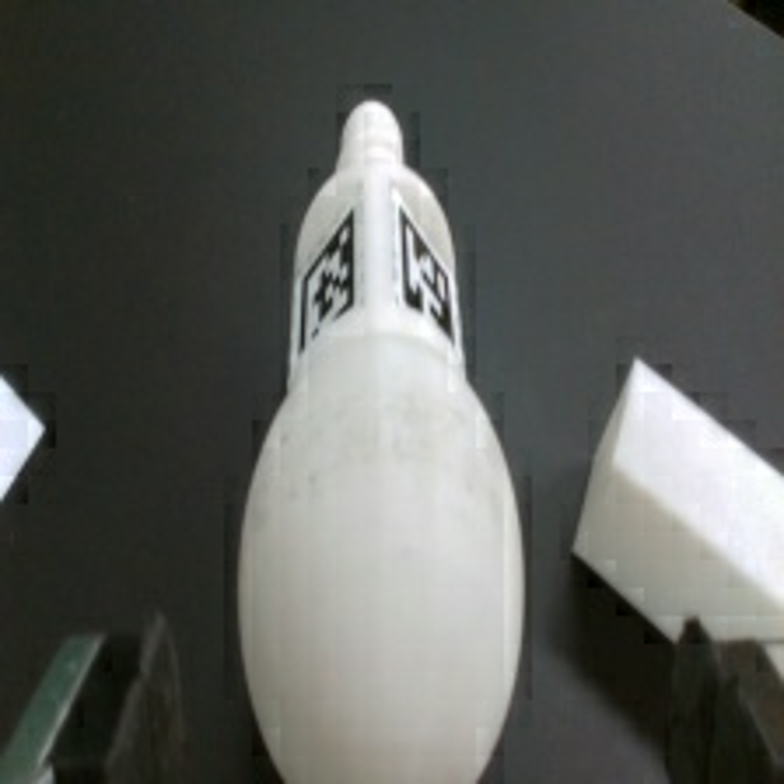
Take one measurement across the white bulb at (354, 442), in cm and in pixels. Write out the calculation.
True size ≈ 4.7 cm
Edge pixels: (264, 442), (498, 442)
Size in the image = 498 - 264 = 234 px
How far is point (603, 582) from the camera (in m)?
0.158
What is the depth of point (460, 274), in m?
0.190
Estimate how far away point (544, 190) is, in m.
0.205
